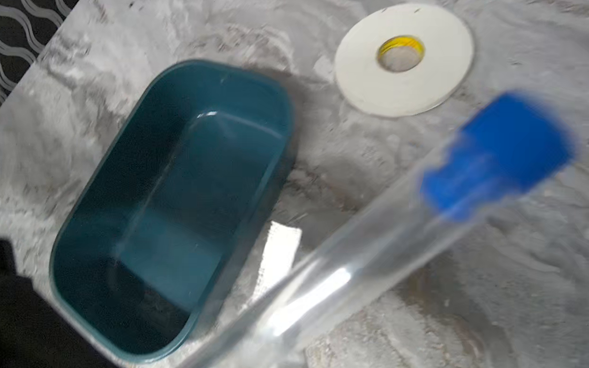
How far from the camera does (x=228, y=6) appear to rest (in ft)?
1.423

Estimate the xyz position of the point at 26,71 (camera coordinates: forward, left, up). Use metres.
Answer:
(0.536, 0.484, 0.190)

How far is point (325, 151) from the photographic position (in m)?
0.321

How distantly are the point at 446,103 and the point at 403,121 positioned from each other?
39mm

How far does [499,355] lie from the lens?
230 millimetres

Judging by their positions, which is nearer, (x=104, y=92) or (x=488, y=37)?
(x=488, y=37)

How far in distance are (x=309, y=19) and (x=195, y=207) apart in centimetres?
24.4

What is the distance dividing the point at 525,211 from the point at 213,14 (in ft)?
1.333

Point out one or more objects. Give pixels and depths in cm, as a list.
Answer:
- teal tray (173, 210): 32.5 cm

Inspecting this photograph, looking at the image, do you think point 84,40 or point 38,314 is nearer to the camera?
point 38,314

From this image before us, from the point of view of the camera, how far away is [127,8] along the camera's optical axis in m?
0.487

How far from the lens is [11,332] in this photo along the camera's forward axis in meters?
0.082

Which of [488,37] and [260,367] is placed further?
[488,37]

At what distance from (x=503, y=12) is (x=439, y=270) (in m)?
0.242

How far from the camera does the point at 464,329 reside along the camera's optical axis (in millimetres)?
240

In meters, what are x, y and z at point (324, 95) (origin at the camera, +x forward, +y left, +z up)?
(0.347, -0.029, 0.086)

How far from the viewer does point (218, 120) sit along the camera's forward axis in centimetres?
35.7

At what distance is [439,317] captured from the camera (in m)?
0.246
